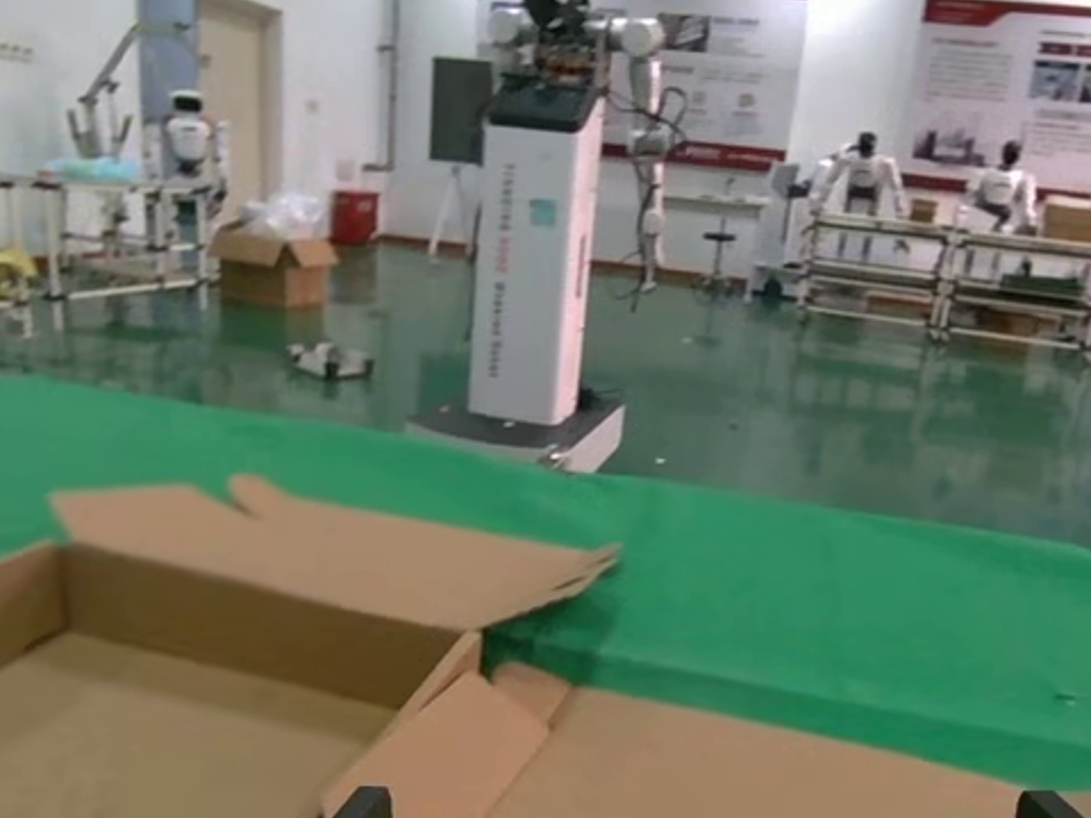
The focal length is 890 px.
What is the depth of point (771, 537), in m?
0.705
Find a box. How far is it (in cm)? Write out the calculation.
Location: (264, 271)
Opposite edges: (219, 265), (325, 277)
Size in pixels = √((325 - 219)² + (277 - 265)²) = 107 px
Physical size ≈ 62.9 cm
Distance from the camera = focal length × physical size / size in pixels = 890 × 62.9 / 107 = 523.2 cm
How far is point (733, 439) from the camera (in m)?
3.626
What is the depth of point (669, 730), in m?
0.451
